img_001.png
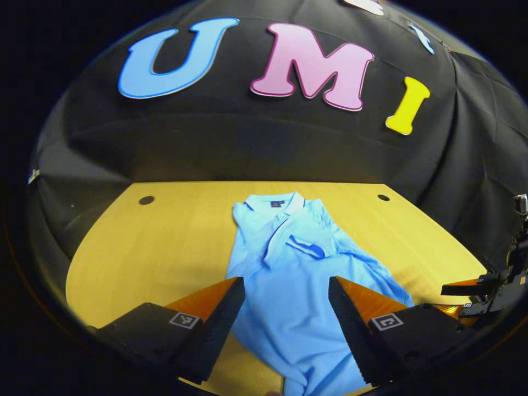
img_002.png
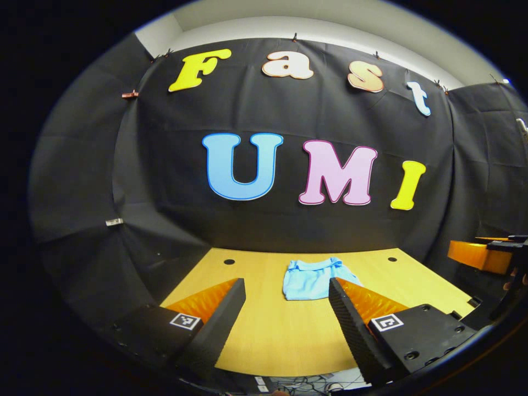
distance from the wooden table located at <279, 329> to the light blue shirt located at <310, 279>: 30.2 centimetres
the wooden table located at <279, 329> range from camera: 34.7 centimetres
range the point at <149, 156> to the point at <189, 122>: 27.8 centimetres
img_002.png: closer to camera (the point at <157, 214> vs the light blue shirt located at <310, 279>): the light blue shirt located at <310, 279>
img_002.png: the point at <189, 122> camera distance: 69.5 centimetres
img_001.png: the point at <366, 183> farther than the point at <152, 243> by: 33.0 centimetres
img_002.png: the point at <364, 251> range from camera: 77.9 centimetres
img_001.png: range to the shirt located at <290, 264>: 27.9 centimetres
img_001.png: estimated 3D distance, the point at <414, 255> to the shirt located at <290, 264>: 30.4 centimetres
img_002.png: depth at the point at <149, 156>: 72.3 centimetres
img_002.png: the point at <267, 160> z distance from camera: 71.3 centimetres
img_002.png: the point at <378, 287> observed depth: 48.4 centimetres
